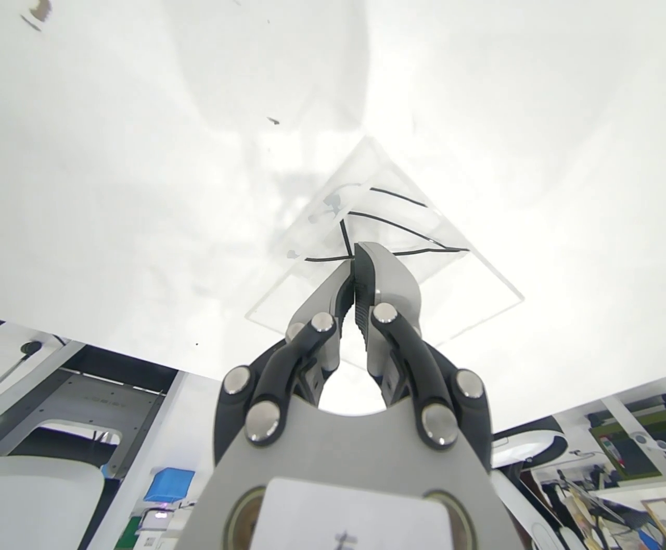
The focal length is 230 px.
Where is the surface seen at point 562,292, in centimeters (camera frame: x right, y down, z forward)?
(15.4, 2.6, 17.0)

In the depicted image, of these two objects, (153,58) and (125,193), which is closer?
(153,58)

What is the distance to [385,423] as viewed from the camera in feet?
0.189

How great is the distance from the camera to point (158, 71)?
0.088 meters

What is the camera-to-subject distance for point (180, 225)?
12.6 cm

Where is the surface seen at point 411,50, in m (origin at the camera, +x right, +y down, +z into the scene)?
(0.022, -0.077, 0.087)

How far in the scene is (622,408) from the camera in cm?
127.0

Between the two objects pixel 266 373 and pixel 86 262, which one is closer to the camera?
pixel 266 373

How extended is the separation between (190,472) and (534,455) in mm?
3599

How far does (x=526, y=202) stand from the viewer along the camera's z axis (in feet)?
0.412

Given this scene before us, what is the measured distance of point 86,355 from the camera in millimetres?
519

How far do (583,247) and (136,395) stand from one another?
861 millimetres

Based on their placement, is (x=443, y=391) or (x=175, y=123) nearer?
(x=443, y=391)

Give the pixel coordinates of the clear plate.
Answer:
(471, 294)

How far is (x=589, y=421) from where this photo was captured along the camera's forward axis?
2.066 m

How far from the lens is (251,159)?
107mm

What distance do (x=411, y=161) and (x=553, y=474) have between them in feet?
14.707

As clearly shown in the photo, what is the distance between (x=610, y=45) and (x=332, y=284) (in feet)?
0.473
